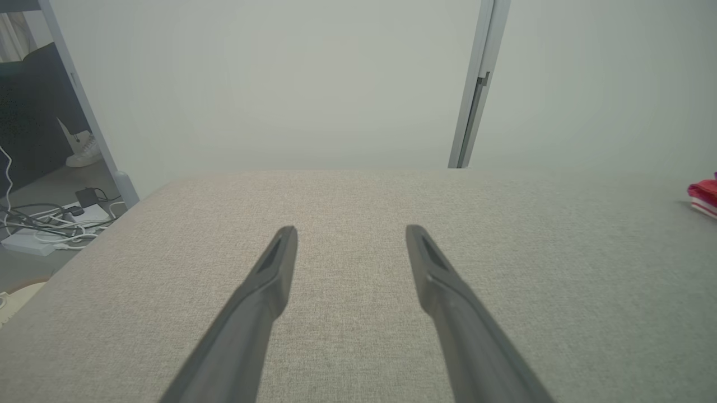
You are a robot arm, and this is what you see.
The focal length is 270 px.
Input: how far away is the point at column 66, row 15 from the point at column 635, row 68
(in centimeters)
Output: Roughly 140.7 cm in a straight line.
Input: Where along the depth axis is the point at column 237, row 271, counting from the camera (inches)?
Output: It's 10.7 in away.
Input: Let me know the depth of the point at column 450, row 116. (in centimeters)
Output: Around 74.6 cm.
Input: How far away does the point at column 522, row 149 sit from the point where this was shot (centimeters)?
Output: I'd say 80.3 cm.
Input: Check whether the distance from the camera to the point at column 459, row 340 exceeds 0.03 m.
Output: yep
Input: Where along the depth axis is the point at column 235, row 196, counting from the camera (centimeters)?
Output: Looks like 40.8 cm.
